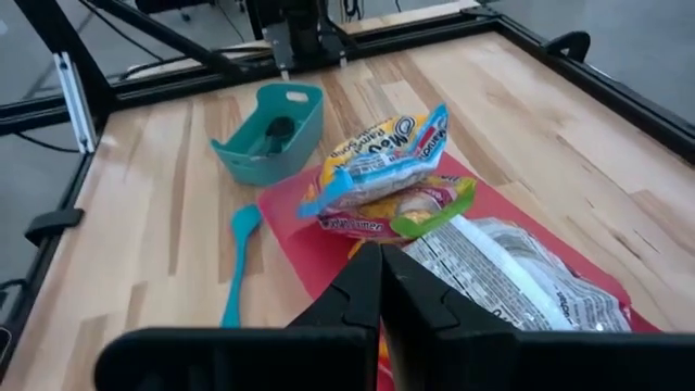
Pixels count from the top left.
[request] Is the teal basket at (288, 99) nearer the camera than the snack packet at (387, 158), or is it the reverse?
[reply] Going with the snack packet.
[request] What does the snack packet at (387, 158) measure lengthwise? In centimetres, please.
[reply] 13.8 cm end to end.
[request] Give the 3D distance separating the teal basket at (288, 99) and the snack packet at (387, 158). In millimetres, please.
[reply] Estimated: 275 mm.
